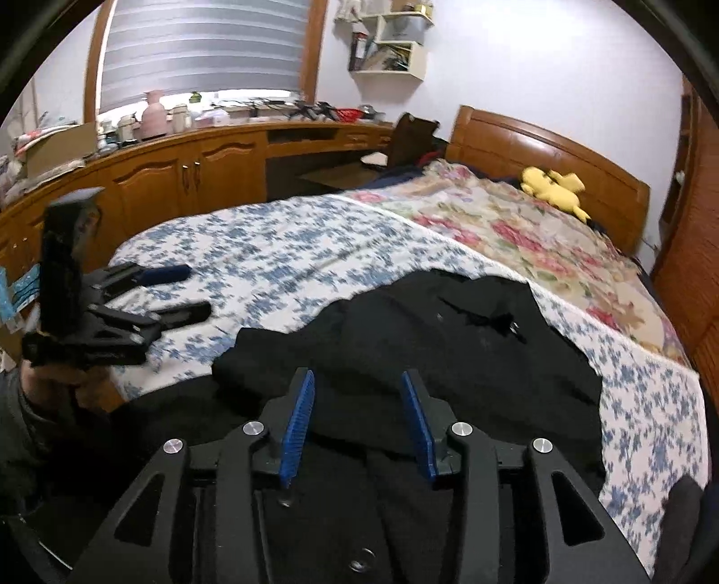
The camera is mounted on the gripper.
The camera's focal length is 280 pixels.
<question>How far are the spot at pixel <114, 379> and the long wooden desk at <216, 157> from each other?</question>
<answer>Roughly 1125 mm.</answer>
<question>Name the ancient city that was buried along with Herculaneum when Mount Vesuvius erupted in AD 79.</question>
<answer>The city was Pompeii.</answer>
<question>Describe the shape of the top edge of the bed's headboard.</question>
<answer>Gently curved, like a low arch</answer>
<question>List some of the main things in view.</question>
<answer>Bed, black garment, soft toy, wooden cabinets, window blind, wall shelf, chair, black grippers</answer>
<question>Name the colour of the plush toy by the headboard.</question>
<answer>Yellow</answer>
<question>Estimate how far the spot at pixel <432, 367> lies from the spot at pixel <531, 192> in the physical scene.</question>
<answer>1535 mm</answer>
